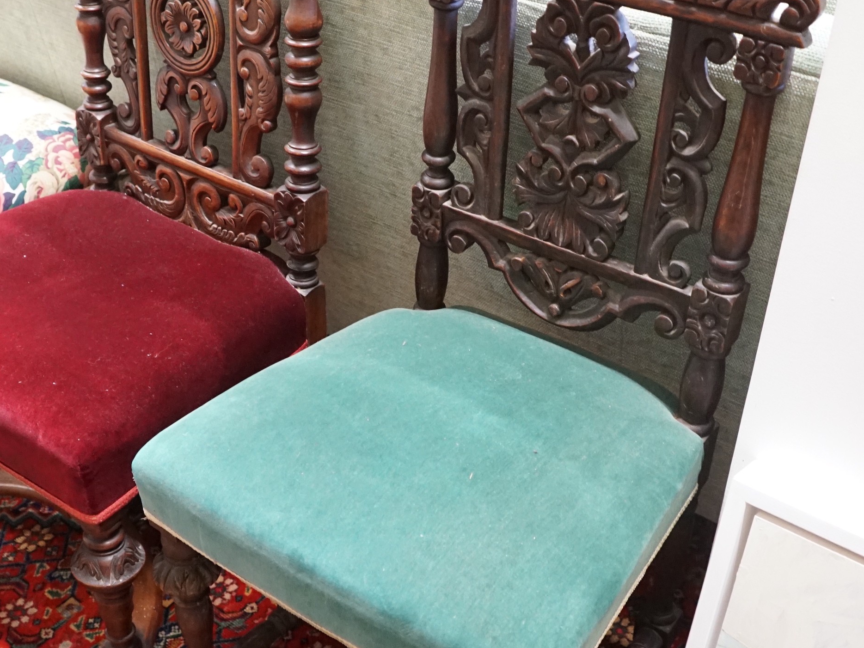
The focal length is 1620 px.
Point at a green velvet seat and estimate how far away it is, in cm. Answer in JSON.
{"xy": [436, 501], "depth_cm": 153.1}
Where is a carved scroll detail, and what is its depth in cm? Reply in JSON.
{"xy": [186, 6], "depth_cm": 190.9}
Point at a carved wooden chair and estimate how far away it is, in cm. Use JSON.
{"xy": [468, 406], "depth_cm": 163.8}
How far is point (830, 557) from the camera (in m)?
1.449
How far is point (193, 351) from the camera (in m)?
1.780
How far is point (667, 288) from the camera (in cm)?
165.0
